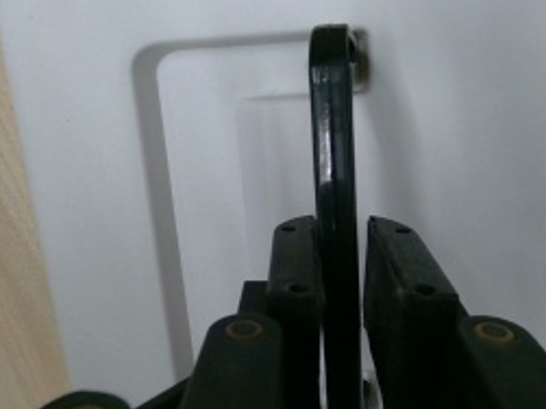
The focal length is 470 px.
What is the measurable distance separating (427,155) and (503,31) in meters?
0.035

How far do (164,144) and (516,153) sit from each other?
0.303 ft

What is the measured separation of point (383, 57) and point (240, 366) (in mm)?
86

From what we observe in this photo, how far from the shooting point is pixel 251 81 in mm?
122

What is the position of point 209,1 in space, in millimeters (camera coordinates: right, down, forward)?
(-15, -49, 116)

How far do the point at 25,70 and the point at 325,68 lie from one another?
8.5 centimetres

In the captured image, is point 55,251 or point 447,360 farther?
point 55,251

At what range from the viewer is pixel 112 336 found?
0.454 feet

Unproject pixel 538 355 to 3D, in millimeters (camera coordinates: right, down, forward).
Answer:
(36, 20, 62)

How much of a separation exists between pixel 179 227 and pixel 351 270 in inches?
2.45

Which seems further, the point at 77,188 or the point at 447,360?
the point at 77,188

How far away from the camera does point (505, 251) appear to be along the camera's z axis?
127 millimetres

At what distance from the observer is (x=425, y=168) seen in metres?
0.123

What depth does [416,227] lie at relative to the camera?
0.414 ft

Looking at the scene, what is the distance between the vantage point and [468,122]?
12.0 cm

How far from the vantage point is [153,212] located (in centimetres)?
13.0

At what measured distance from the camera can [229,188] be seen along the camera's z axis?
131 mm

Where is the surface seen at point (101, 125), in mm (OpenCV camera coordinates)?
(-44, -20, 125)

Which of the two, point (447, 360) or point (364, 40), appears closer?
point (447, 360)

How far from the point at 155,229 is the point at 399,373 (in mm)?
80

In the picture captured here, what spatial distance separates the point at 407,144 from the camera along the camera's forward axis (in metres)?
0.121
